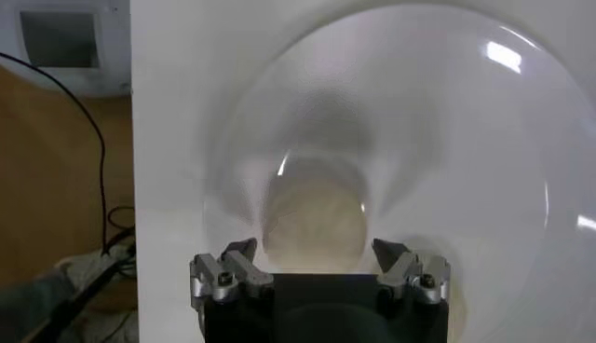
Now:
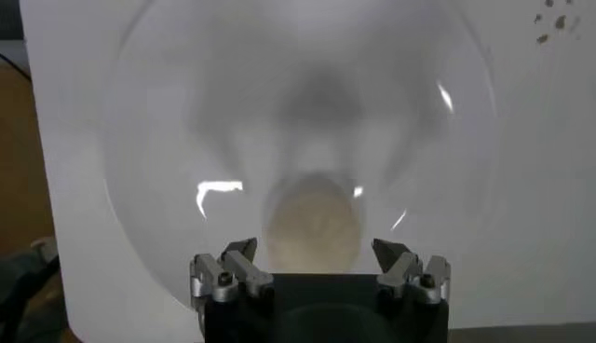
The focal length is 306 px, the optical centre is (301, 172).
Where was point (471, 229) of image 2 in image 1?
[570, 304]
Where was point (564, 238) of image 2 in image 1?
out of view
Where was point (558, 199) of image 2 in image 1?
out of view
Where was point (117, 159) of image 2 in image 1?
[216, 218]
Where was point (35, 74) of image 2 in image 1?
[139, 127]
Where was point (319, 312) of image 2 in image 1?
on the gripper
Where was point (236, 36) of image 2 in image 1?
[344, 100]
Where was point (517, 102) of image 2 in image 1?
out of view
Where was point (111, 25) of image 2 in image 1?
[218, 83]
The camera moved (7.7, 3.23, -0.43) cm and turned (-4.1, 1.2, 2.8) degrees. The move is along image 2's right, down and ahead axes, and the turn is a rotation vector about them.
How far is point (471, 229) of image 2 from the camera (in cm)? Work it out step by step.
In image 1: (570, 304)
Lens distortion: small
Without the rotation = (570, 304) rotated by (4.1, -1.2, -2.8) degrees = (557, 264)
Parallax in x = 557 - 471 = 86 px
Pixels from centre = 557 - 301 = 256 px
Depth = (focal length · move right - pixels from centre · move ahead) / parallax = (306 · 7.7 - 256 · (-0.43)) / 86 = (2356.2 - (-110.08)) / 86 = 2466.28 / 86 = 28.7 cm
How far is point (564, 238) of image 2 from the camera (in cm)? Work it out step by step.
In image 1: out of view, so can't triangulate
Depth by eye ≈ 29.3 cm
